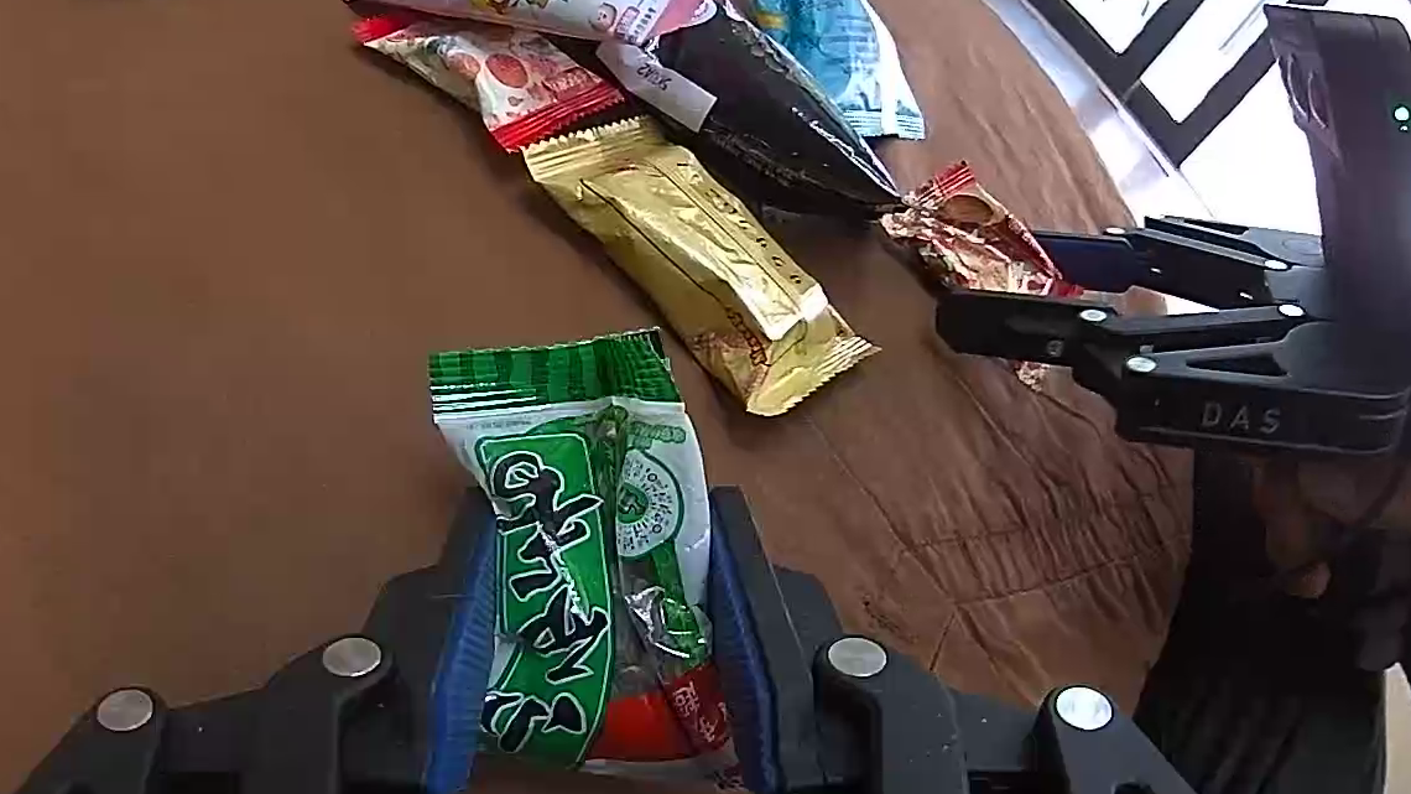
To crop the green snack packet at pixel [579, 442] out of this picture while leaving the blue packet at pixel [807, 0] in, which edge, right or left, should the crop come from?
A. left
B. right
A.
After releasing the blue packet at pixel [807, 0], which way in the camera image should the wrist move to get to the green snack packet at pixel [579, 442], left or right?
A. right
B. left
B.
